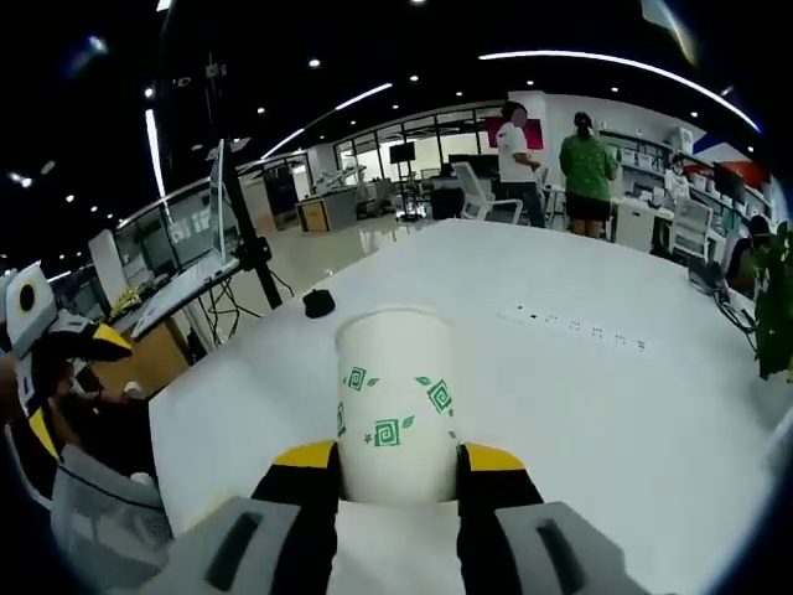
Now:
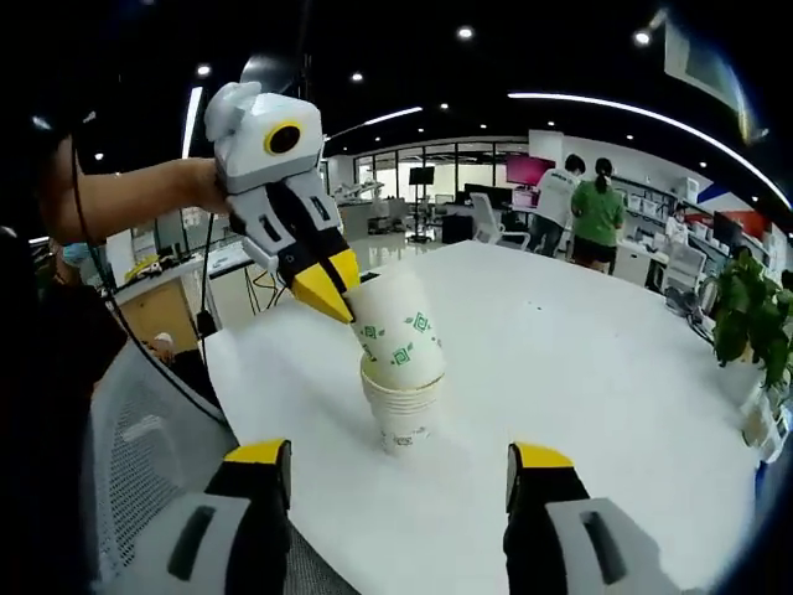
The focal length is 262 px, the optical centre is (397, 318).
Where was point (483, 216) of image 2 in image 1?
[470, 187]
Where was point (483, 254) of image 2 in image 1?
[464, 235]
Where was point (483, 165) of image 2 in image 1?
[466, 134]
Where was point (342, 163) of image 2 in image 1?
[322, 151]
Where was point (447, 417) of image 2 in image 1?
[364, 533]
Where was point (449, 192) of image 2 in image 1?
[434, 166]
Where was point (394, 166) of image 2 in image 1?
[375, 147]
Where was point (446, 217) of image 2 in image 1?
[434, 192]
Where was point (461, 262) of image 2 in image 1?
[434, 250]
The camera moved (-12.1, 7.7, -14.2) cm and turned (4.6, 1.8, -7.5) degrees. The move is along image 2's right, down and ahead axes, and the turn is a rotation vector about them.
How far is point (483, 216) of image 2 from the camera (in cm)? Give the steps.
Match in image 1: (470, 187)
Lens distortion: too large to triangulate
Estimated depth ≈ 211.1 cm
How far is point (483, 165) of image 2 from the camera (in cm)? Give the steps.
Match in image 1: (466, 134)
Lens distortion: too large to triangulate
Estimated depth ≈ 471.8 cm
